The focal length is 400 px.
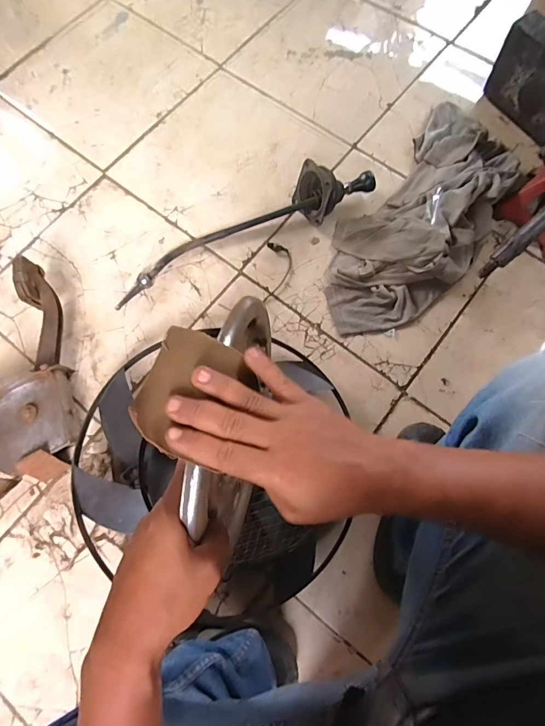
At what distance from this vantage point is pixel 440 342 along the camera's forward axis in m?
0.773

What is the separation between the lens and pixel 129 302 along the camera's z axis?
811 mm

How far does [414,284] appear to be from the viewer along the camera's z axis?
789 mm

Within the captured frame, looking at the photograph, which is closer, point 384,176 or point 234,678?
point 234,678

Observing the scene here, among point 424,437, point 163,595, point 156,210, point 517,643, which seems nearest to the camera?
point 163,595

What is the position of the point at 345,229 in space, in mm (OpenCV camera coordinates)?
(151, -276, 822)

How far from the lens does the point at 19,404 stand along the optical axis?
2.219ft

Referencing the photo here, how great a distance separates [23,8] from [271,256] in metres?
0.890

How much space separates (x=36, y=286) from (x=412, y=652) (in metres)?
0.778

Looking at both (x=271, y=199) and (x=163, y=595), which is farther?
(x=271, y=199)

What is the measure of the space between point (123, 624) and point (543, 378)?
373 mm

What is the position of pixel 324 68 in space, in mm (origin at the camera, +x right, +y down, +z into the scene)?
(123, -695, 939)

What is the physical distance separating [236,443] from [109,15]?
1195 mm

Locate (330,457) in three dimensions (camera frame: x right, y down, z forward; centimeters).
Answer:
(4.2, 6.8, 28.7)

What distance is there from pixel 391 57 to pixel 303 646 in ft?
4.022

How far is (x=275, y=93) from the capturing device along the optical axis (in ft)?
3.018

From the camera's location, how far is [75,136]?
0.892 metres

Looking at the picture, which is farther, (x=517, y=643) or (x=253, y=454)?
(x=517, y=643)

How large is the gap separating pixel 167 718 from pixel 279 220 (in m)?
0.793

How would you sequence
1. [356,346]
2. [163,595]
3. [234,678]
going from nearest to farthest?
[163,595], [234,678], [356,346]

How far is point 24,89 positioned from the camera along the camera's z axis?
36.17 inches

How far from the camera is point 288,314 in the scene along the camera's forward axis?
799 millimetres

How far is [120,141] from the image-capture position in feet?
2.912
